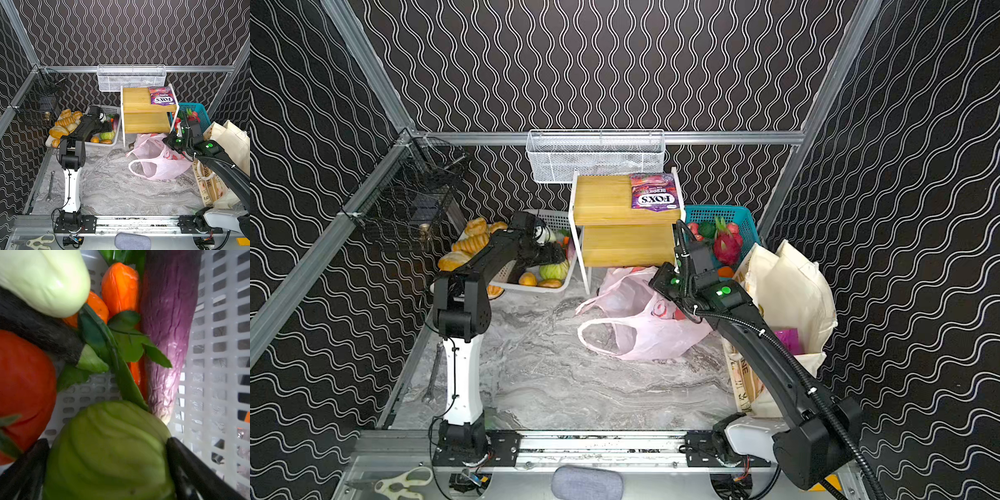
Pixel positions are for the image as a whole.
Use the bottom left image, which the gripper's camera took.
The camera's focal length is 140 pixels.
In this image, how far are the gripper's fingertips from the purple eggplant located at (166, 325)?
9.0 centimeters, roughly.
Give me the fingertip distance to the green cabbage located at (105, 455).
The fingertips are 2.5 centimeters from the green cabbage located at (105, 455).
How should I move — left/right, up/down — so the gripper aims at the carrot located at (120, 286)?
Roughly 1.1 centimeters right and 9.1 centimeters up.
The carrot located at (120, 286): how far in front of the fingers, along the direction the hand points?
About 6.3 centimeters.
